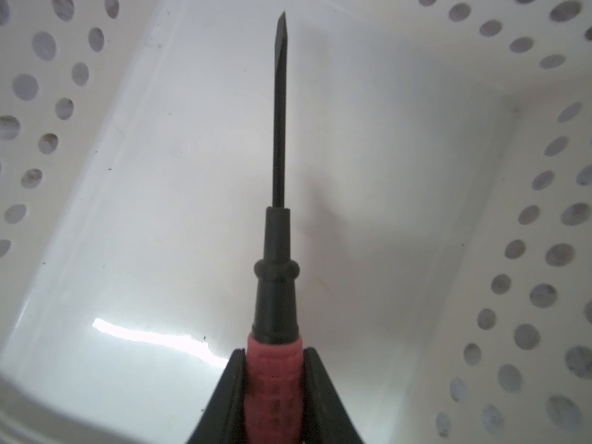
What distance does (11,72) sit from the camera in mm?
71

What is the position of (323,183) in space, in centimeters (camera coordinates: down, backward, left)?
(-1.7, -12.2, -1.2)

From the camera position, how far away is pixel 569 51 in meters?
0.107

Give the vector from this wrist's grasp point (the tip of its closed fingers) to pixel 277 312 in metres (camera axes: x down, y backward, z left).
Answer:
(-0.022, 0.013, -0.003)

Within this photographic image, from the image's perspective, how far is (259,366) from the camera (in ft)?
0.256

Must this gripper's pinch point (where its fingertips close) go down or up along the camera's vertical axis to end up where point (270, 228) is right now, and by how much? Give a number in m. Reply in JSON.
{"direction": "up", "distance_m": 0.047}

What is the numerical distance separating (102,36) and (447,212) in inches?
6.66

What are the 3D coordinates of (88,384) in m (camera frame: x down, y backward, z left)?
(0.073, -0.111, 0.099)

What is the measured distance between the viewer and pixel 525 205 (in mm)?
115

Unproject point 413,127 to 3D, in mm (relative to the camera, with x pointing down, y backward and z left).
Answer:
(-43, -126, -56)

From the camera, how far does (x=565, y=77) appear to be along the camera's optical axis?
0.115m

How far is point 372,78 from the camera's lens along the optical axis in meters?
0.124

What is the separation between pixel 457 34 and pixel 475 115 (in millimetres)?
36

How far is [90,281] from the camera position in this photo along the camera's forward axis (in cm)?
11.1

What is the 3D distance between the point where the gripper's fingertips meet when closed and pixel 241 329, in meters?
0.029

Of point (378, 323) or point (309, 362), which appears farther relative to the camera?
point (378, 323)

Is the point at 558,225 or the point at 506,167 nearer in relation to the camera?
the point at 558,225

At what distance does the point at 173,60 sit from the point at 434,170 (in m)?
0.136

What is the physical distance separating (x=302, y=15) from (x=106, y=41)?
88mm

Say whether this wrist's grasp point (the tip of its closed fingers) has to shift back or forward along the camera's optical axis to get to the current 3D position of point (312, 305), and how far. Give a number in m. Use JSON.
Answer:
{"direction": "forward", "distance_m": 0.027}

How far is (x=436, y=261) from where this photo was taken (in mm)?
128

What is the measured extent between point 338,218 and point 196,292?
0.249ft

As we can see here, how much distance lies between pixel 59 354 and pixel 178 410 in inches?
2.46

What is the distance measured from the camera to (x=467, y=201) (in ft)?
0.423

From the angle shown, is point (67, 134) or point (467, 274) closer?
point (67, 134)
